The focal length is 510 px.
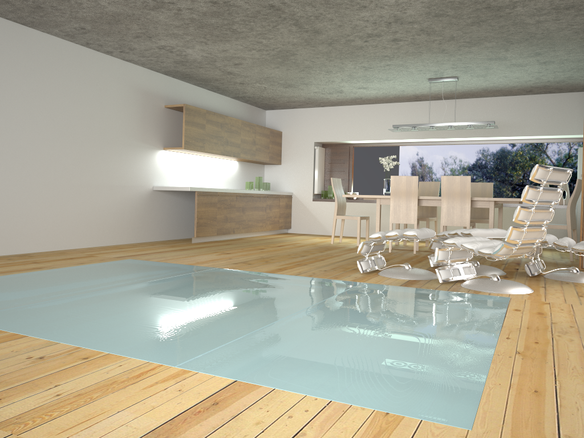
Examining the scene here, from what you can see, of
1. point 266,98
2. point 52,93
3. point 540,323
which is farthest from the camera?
point 266,98

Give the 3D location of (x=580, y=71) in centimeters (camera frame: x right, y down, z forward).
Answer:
(378, -174, 661)

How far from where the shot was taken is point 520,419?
62.6 inches

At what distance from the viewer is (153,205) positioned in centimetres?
732

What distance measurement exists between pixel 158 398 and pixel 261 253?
176 inches

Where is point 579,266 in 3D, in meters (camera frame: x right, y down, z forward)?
(3.02, 0.66, 5.32)

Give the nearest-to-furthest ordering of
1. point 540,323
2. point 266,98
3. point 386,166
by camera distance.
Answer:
point 540,323 < point 386,166 < point 266,98

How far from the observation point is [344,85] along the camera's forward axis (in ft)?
25.7

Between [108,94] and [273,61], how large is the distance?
2.16 m

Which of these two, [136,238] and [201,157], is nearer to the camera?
[136,238]

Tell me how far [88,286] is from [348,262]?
2.78 metres

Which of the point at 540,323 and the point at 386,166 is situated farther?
the point at 386,166

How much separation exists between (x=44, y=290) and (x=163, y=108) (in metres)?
4.45

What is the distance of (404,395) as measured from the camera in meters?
1.76

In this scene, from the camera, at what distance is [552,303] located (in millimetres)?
3490

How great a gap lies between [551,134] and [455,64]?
8.55 feet

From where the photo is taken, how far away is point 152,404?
5.33 feet

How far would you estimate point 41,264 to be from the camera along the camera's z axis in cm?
471

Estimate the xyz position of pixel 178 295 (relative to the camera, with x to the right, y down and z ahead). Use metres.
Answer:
(-0.77, 0.62, 3.43)

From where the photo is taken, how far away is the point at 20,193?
5431mm

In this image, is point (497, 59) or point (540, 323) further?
point (497, 59)

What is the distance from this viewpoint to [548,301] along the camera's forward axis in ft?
11.6

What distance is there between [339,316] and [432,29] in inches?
139
